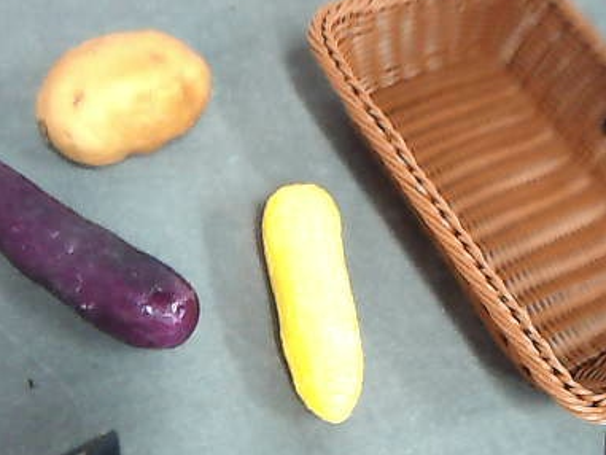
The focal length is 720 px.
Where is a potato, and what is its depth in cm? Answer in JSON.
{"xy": [123, 97], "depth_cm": 36.8}
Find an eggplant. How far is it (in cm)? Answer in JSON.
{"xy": [59, 242], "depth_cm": 33.5}
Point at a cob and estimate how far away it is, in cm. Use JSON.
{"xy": [314, 301], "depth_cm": 36.0}
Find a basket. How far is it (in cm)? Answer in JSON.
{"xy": [528, 194], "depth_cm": 48.7}
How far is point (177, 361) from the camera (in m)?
0.362
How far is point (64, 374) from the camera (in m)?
0.341
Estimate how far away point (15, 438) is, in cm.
32.1
